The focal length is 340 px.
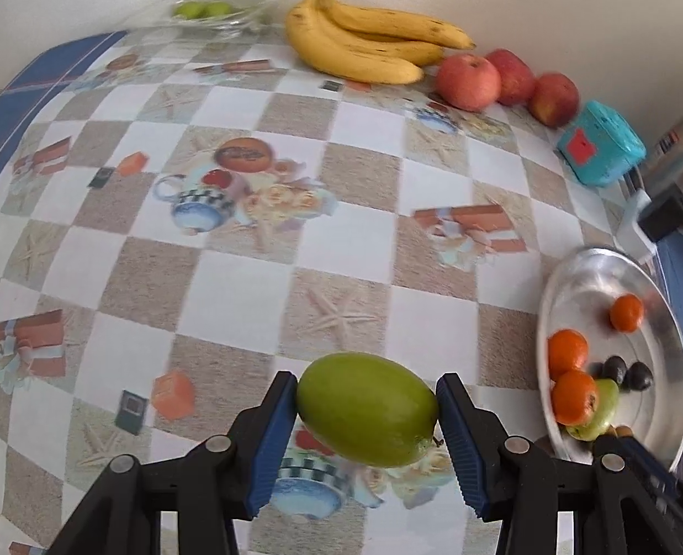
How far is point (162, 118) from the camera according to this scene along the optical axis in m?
0.270

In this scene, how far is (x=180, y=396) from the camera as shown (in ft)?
0.582

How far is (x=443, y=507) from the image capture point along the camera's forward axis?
16.7 cm

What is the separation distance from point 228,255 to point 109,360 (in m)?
0.109

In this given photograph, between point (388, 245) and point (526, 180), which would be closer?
point (388, 245)

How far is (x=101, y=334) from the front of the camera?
0.184 meters

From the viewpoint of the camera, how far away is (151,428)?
0.165 metres

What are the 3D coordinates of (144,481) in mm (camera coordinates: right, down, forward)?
(-50, 49, 62)

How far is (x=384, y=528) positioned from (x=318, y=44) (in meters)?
0.427

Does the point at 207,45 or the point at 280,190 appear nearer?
the point at 280,190

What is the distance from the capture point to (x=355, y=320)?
0.215 metres

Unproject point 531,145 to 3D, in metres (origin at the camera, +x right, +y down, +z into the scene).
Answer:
(0.221, -0.158, 0.331)

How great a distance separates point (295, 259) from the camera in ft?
0.746

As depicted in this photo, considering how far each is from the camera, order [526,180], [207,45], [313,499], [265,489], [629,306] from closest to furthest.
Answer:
[265,489] → [313,499] → [629,306] → [526,180] → [207,45]

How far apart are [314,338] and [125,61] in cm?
44.7

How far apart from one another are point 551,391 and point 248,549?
0.211 m

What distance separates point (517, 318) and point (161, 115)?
1.201ft

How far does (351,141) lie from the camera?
281mm

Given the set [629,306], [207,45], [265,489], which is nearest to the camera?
[265,489]

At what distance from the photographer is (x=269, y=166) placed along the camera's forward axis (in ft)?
0.852

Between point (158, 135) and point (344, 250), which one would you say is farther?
point (158, 135)

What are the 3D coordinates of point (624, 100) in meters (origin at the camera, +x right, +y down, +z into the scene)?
(0.460, -0.304, 0.356)

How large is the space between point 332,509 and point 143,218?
0.780 feet
